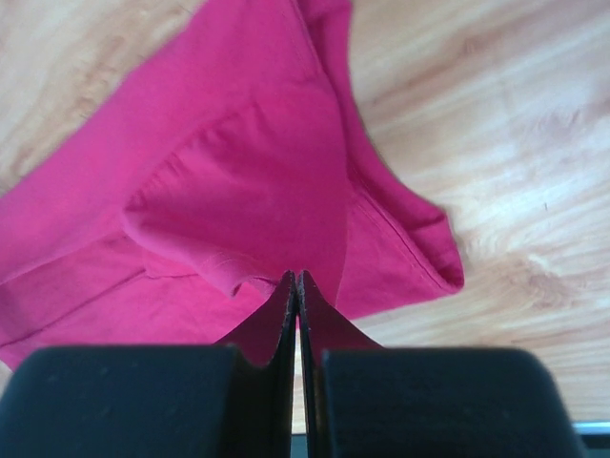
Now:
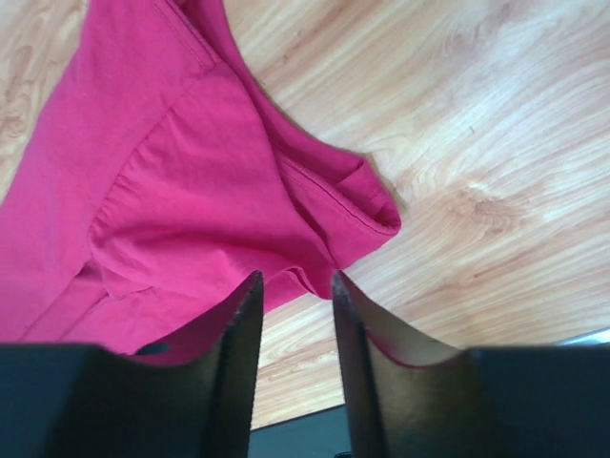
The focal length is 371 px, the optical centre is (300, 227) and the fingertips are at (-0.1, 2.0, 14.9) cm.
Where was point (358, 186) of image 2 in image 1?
[432, 238]
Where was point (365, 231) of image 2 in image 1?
[427, 282]
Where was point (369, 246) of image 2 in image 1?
[425, 296]
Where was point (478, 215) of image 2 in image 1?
[531, 286]
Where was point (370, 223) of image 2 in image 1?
[436, 277]
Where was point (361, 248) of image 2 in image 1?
[416, 296]
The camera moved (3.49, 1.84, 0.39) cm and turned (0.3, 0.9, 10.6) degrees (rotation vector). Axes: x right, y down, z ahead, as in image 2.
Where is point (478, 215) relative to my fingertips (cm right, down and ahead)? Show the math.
Same point in image 1: (531, 286)
Lens distortion: small
Without the rotation = (531, 286) rotated by (-0.3, -0.9, -10.6) degrees = (530, 245)
Parallax in x = 530 − 478 = 52 px
Pixels from centre = 530 − 300 = 230 px
Depth = (focal length × move right − pixels from centre × move ahead) / parallax = (371 × 3.49 − 230 × 0.39) / 52 = (1294.79 − 89.7) / 52 = 1205.09 / 52 = 23.2 cm
Right of the camera = (x − centre x) × depth / focal length = (478 − 300) × 23.2 / 371 = 11.1 cm
Down from the camera = (y − centre y) × depth / focal length = (215 − 227) × 23.2 / 371 = -0.8 cm
Offset = (right, down, depth) − fingertips = (11.1, -0.8, 23.2) − (-0.1, 2.0, 14.9) = (11.2, -2.8, 8.3) cm
Would closing now pinch that exact spot? no
